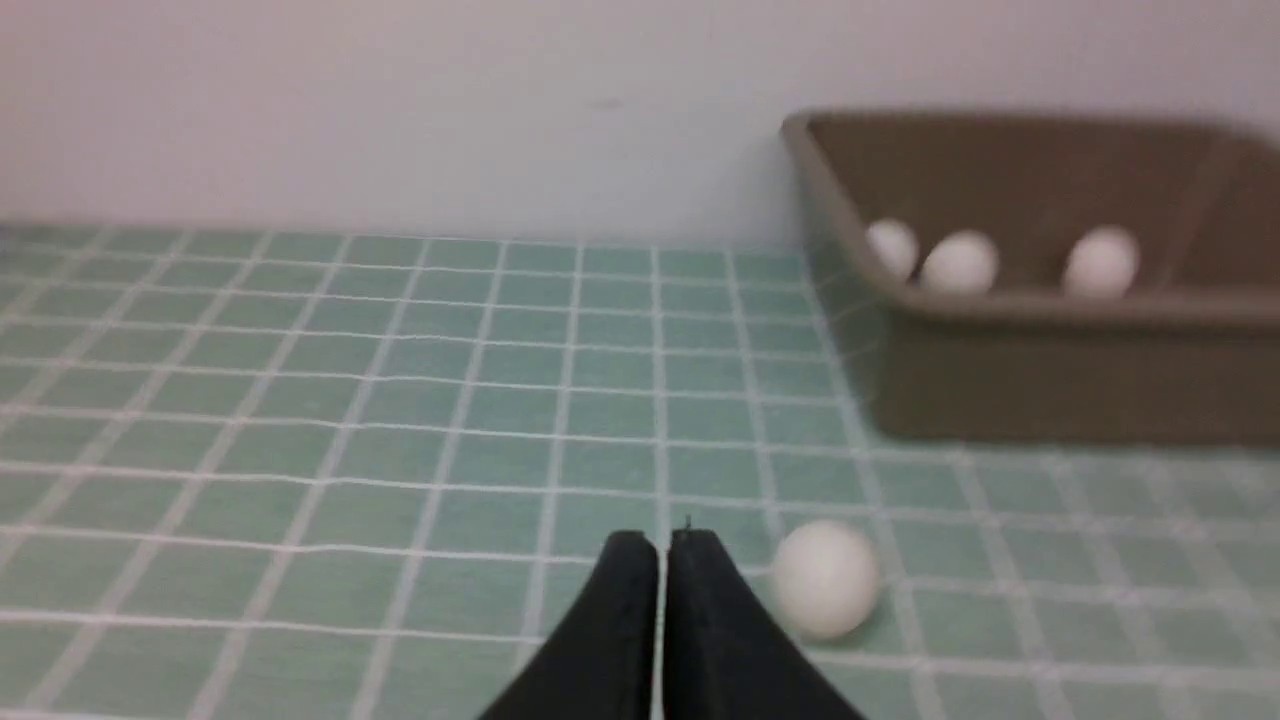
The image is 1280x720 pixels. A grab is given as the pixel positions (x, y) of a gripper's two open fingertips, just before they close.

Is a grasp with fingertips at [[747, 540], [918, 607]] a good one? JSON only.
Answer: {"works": true}

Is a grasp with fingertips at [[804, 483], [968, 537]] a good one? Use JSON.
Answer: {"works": false, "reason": "misses"}

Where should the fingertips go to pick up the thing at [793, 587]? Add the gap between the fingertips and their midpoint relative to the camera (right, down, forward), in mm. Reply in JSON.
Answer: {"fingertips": [[743, 568], [909, 596]], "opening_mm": 58, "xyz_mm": [64, 75, 320]}

